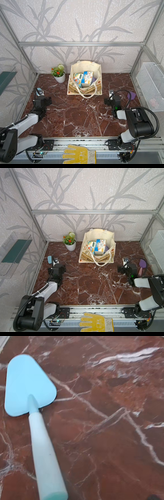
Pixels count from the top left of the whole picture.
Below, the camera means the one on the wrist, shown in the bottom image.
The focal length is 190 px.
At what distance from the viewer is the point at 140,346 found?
29.7 centimetres

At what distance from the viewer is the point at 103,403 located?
252mm

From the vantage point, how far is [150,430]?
0.761 ft

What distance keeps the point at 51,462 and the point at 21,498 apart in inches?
2.03

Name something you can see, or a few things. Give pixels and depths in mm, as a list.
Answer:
- smooth pale-blue plastic shovel (30, 385): 257 mm

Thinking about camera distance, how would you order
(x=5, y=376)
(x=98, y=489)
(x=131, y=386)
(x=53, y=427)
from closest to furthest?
(x=98, y=489)
(x=53, y=427)
(x=131, y=386)
(x=5, y=376)

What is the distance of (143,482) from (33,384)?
0.558ft

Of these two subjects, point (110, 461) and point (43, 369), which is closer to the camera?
point (110, 461)

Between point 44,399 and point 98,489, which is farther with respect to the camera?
point 44,399

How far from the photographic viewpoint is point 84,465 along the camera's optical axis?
0.216 metres

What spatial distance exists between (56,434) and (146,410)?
0.362ft

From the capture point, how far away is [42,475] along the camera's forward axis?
0.181 metres

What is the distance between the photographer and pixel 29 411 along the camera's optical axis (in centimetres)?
23.7

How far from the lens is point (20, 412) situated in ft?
0.799

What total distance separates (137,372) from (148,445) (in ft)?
0.327

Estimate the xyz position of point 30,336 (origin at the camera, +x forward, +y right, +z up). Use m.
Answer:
(0.331, -0.096, 0.142)

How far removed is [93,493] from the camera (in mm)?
202

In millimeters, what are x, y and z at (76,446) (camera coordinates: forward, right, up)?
(226, -8, -30)
